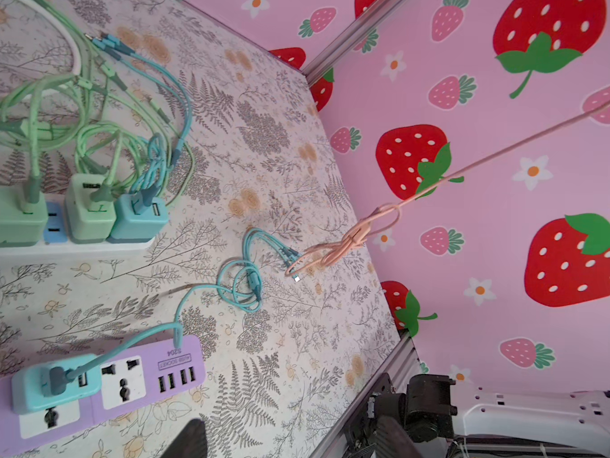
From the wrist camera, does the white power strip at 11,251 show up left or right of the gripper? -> Left
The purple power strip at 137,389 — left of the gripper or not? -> Yep
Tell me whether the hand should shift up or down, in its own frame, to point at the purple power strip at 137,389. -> Down
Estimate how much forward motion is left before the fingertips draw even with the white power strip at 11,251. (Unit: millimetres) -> 139 mm
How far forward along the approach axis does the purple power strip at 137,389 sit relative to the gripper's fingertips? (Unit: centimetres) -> 12 cm
